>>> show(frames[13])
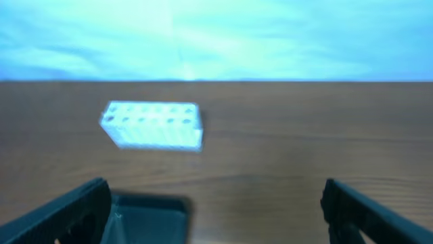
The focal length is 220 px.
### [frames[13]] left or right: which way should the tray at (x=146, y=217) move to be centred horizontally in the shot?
right

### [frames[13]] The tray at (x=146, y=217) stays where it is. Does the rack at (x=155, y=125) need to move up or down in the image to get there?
down

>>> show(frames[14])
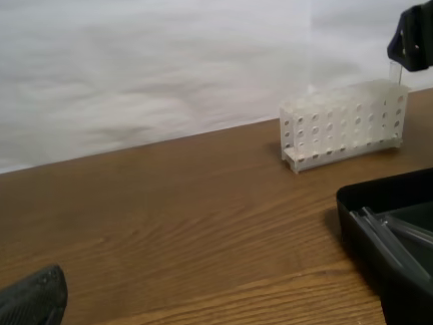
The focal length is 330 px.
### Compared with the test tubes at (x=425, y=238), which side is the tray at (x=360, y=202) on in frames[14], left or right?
left

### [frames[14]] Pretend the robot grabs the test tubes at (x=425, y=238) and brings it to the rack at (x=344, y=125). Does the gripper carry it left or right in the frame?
left

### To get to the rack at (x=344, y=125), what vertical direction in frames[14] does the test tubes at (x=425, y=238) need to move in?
up

